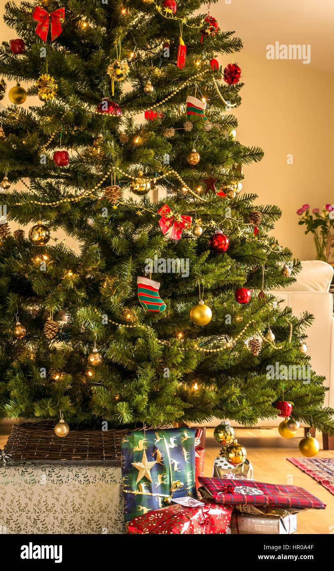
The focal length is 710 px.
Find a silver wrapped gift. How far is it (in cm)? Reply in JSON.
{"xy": [262, 524], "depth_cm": 184.2}
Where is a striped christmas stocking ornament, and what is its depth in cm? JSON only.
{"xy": [149, 294], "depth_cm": 184.6}
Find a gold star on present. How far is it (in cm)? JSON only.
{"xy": [143, 468], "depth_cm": 179.8}
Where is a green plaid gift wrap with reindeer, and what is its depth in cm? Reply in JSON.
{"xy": [156, 468], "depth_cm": 182.1}
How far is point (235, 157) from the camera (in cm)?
206.0
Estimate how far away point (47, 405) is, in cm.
179.6
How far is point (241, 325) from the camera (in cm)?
193.0
